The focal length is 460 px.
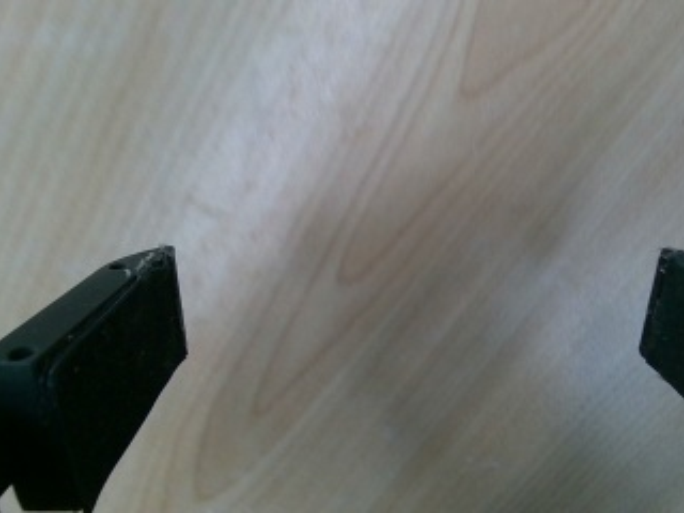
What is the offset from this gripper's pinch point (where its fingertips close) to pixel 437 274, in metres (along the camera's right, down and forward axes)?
(0.011, -0.001, 0.013)

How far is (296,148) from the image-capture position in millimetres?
124

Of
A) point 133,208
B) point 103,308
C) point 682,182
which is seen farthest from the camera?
point 133,208

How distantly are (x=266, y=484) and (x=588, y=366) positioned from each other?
104mm

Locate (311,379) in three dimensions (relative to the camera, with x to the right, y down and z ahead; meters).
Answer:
(-0.009, 0.036, 0.138)

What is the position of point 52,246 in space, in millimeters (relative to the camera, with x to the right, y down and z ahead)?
(-87, -3, 142)

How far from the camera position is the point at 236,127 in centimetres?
12.5

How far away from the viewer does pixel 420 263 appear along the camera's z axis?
0.411ft

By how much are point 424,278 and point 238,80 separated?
0.237ft

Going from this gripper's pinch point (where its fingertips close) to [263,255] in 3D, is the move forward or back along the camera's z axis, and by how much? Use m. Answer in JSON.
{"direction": "forward", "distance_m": 0.020}

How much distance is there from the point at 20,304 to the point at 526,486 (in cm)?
16.5

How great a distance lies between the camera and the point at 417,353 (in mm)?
131

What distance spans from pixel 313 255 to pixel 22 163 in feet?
0.293

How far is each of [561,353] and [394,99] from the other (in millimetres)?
82

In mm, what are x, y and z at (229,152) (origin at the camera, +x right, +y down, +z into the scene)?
(-30, -28, 127)

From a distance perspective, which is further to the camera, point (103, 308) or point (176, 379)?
point (176, 379)

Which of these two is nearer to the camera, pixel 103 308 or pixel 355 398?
pixel 103 308

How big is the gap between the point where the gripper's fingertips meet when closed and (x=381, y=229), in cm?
1.9

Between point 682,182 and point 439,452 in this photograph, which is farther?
point 439,452

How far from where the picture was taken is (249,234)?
13.1cm

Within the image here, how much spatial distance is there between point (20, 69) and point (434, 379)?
0.145 meters

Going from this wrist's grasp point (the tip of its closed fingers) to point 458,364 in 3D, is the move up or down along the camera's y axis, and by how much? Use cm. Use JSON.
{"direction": "down", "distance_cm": 2.4}

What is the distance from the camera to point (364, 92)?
118 millimetres

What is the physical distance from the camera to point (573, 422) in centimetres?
12.8

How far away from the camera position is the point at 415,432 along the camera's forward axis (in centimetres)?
13.6

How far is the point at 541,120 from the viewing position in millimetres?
113

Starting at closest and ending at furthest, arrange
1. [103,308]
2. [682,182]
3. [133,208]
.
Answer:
1. [103,308]
2. [682,182]
3. [133,208]
